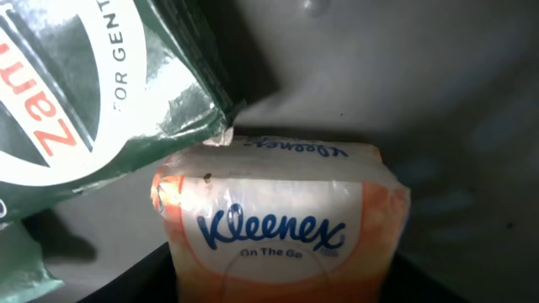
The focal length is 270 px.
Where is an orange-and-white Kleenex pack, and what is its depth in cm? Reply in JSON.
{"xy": [283, 209], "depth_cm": 5.6}
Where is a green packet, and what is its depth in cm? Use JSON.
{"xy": [119, 93], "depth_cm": 4.8}
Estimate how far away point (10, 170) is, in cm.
5.5
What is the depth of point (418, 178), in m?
0.080
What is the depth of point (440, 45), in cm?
6.5
